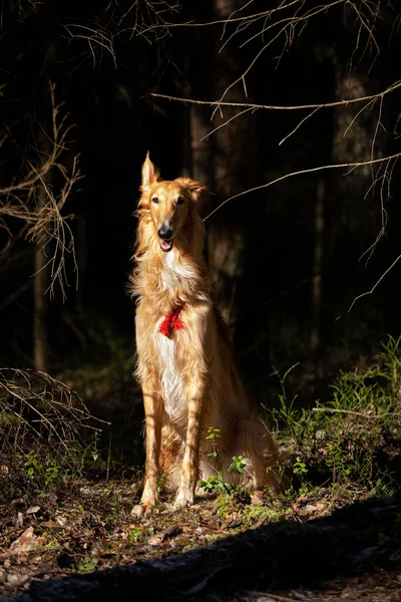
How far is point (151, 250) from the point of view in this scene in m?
12.1

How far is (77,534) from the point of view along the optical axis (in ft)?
35.3

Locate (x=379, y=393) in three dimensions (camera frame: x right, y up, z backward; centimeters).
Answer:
(178, -92, -1608)

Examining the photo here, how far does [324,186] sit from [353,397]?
1331cm

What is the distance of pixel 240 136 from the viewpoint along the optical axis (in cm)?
1775

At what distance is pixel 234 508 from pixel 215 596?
2310 millimetres

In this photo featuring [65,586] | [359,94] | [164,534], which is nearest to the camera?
[65,586]

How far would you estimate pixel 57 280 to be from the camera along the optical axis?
2452cm

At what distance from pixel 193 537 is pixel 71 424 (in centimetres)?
234

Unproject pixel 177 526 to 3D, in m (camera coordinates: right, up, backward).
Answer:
(-0.15, -1.52, -10.88)

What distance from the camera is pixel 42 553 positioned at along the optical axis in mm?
10156

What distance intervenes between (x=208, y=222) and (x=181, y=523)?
7.63 m

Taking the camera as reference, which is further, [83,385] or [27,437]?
[83,385]

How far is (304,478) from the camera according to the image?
13.2 meters

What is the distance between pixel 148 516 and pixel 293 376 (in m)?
8.51

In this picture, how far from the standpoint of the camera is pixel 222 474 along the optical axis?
38.0 feet

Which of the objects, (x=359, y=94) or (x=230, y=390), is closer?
(x=230, y=390)

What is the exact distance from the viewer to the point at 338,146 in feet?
67.8

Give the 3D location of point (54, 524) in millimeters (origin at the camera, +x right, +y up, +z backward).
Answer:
(-996, -1524, -11023)

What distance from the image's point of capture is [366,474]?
12.3 m

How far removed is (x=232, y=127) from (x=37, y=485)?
672cm

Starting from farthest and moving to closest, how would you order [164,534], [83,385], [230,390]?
[83,385] → [230,390] → [164,534]
